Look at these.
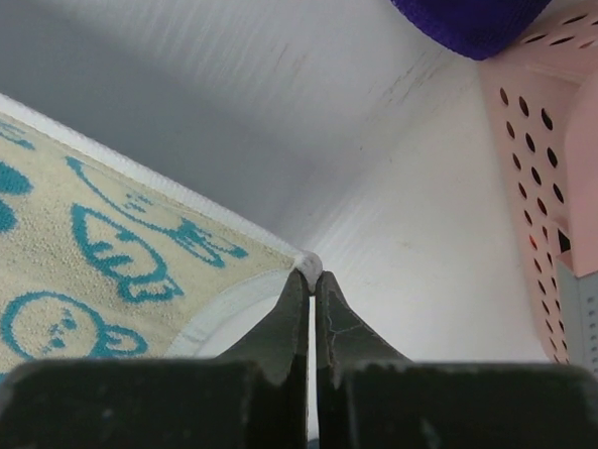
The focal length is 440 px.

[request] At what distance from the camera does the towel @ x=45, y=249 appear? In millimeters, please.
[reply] Maybe 183 millimetres.
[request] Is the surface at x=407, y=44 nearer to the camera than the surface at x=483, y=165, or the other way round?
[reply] It looks like the surface at x=407, y=44 is nearer.
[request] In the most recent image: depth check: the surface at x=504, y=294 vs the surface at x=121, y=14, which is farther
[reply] The surface at x=504, y=294 is farther.
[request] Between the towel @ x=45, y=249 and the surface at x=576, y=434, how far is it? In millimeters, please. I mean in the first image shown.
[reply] Close to 198 millimetres.
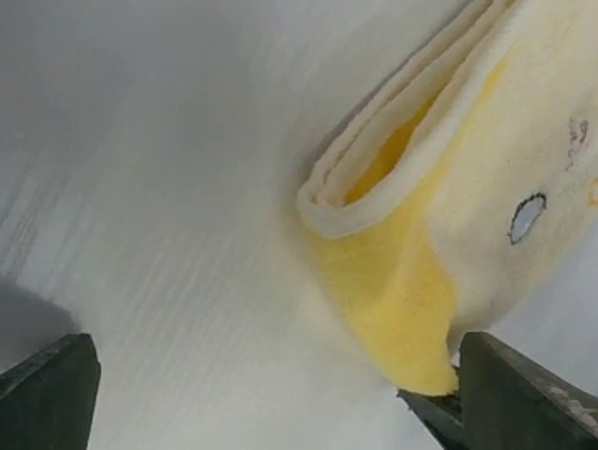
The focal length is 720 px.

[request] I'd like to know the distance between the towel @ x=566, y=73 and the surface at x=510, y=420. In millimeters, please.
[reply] It's about 143 millimetres.
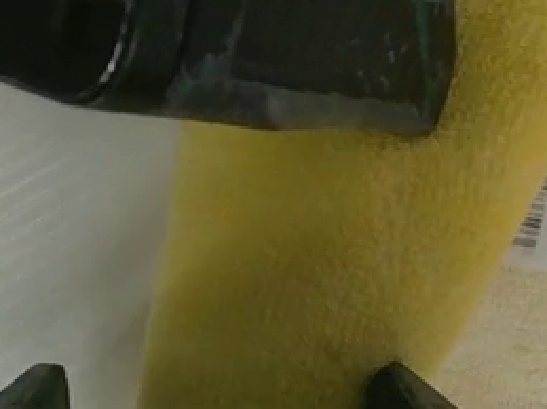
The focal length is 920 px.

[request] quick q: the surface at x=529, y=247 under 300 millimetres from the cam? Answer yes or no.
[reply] Yes
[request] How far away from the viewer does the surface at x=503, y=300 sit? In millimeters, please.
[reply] That's 167 millimetres.
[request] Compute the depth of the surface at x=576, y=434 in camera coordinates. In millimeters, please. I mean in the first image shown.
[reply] Its depth is about 30 millimetres.
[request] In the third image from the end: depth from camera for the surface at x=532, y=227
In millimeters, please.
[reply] It's about 190 millimetres away.
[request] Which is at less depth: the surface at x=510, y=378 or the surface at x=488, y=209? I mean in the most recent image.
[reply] The surface at x=488, y=209, by the look of it.
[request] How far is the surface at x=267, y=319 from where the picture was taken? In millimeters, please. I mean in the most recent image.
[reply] Its depth is about 137 millimetres.
